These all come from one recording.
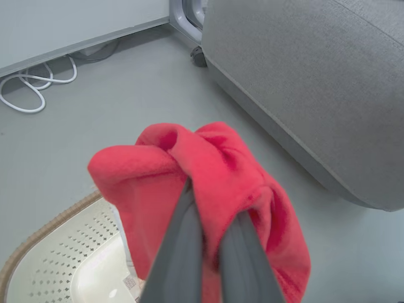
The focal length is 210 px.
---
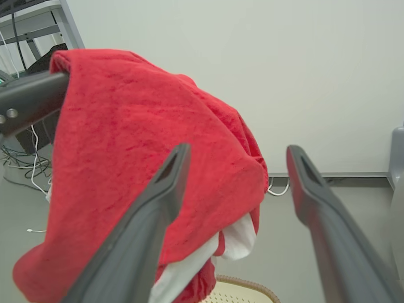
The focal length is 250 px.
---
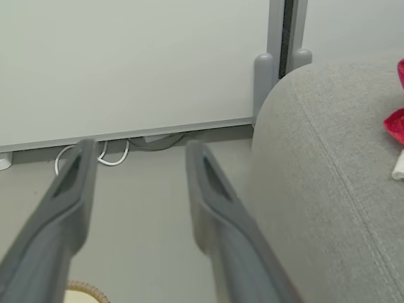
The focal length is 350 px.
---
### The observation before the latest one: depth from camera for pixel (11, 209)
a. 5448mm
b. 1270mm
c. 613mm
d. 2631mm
b

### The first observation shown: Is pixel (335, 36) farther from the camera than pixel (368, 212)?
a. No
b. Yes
a

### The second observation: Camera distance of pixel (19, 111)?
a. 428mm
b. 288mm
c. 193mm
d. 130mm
d

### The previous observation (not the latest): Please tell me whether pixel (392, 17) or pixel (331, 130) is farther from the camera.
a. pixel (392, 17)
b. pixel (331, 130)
b

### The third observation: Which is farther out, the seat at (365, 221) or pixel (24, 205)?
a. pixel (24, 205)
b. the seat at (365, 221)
a

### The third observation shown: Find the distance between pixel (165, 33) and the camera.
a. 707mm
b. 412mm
a

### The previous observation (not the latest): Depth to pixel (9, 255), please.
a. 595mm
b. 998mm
b

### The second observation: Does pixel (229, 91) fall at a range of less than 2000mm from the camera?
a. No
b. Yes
b

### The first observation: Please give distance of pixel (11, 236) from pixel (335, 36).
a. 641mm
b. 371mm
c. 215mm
a

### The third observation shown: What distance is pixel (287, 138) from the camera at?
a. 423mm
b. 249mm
a

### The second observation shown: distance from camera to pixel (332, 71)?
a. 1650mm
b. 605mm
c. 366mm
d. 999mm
b

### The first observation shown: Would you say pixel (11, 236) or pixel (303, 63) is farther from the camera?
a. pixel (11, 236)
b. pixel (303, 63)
a

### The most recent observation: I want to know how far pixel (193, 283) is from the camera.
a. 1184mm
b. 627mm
b

